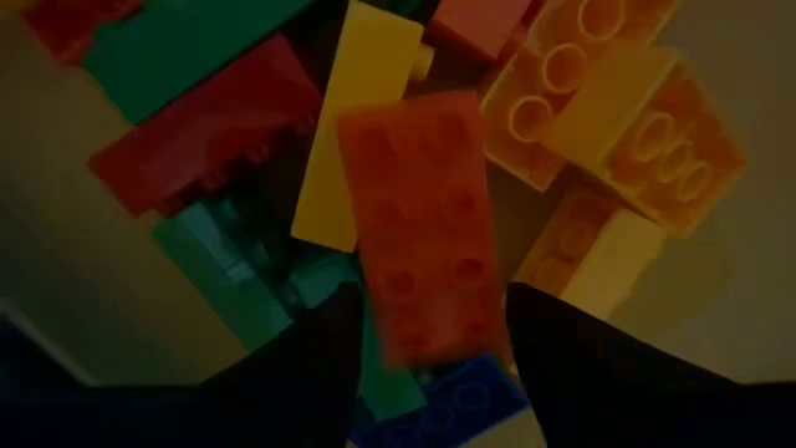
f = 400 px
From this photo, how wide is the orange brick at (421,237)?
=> 0.03 m or so.
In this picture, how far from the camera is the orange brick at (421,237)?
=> I'd say 0.09 m.
